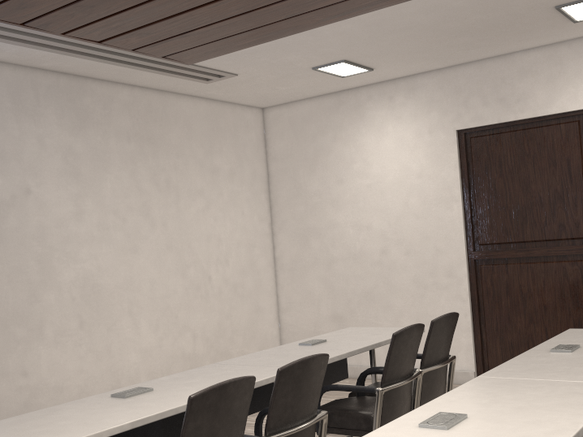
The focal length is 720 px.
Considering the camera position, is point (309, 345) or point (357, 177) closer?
point (309, 345)

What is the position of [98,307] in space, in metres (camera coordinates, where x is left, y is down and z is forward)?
(1.59, 0.73, 5.85)

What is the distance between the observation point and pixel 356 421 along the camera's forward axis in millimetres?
3802

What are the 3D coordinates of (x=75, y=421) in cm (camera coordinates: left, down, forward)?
(84, 79, 274)

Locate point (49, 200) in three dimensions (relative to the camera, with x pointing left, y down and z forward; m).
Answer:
(1.89, -0.14, 5.55)

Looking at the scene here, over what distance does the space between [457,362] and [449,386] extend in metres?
2.35

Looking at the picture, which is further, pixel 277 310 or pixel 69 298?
pixel 277 310

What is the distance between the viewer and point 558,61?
6.22 metres

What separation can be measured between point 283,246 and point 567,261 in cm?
292

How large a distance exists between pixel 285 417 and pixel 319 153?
16.0 feet

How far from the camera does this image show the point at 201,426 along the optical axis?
250 centimetres

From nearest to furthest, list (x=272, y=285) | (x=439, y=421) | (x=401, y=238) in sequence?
(x=439, y=421)
(x=401, y=238)
(x=272, y=285)

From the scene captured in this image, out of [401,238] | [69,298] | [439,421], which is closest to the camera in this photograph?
[439,421]

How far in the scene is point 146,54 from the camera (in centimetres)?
378

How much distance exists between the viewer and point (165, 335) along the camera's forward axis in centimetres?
645

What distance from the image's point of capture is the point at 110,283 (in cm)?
597

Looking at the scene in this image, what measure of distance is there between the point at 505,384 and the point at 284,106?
533 centimetres

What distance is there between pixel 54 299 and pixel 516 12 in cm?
403

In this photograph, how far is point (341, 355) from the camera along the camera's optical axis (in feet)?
13.0

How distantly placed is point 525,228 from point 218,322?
300 cm

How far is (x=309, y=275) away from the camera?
7.66m

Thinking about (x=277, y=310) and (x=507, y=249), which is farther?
(x=277, y=310)

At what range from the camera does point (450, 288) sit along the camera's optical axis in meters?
6.78
